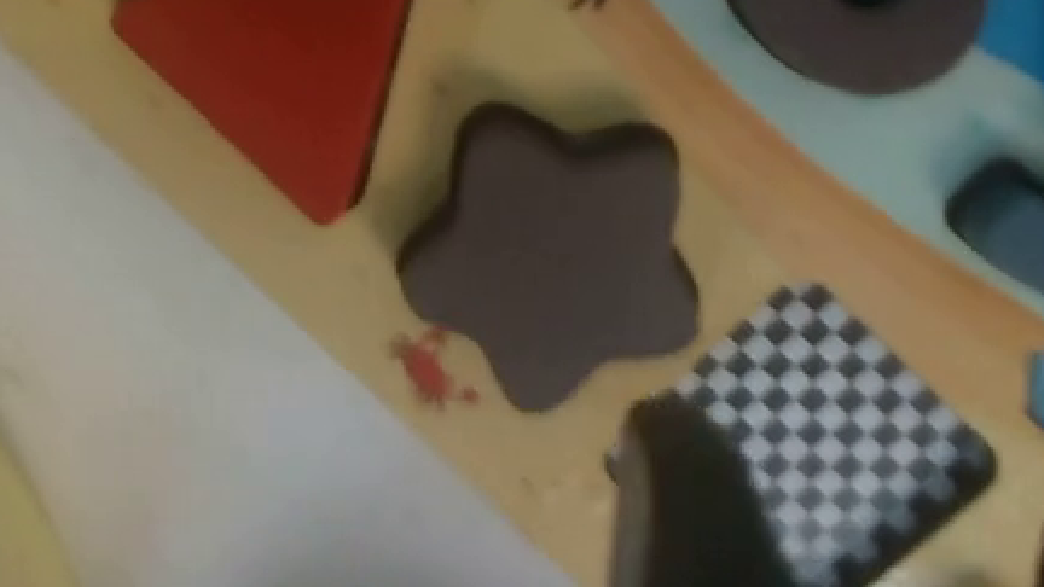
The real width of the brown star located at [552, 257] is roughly 35 millimeters.
